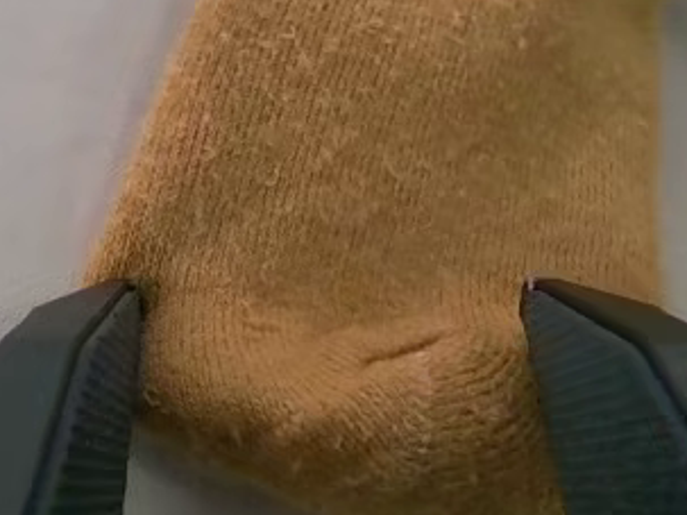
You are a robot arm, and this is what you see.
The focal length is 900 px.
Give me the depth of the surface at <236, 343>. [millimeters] 102 millimeters
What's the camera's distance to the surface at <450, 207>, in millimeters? 117 millimeters
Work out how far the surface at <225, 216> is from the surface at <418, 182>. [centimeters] 2.6 centimeters
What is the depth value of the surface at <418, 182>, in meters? 0.116 meters
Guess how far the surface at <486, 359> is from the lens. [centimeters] 10.4 centimeters
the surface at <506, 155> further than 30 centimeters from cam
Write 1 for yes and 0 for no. 0
